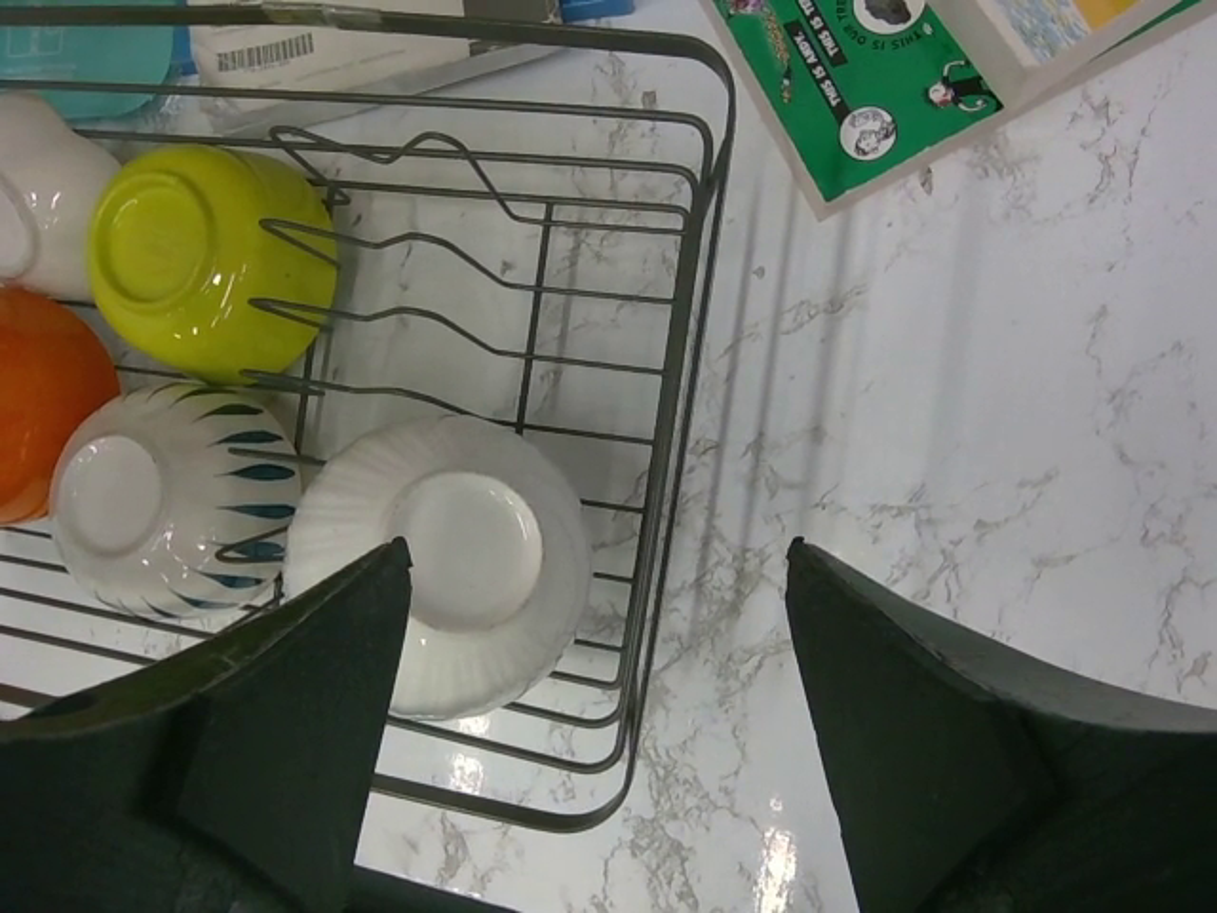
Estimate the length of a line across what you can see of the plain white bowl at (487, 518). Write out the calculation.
True span ≈ 10.8 cm
Edge pixels: (348, 448), (548, 670)
Span in pixels = √((548 − 348)² + (670 − 448)²) = 299 px
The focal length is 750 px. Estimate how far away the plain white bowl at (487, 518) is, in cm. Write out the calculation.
Depth = focal length × true span ÷ span in pixels = 750 × 10.8 ÷ 299 = 27.1 cm
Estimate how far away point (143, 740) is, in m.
0.064
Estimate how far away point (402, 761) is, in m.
0.359
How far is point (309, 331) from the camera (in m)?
0.344
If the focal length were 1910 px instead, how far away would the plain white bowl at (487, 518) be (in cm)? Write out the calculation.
Depth = focal length × true span ÷ span in pixels = 1910 × 10.8 ÷ 299 = 69.0 cm
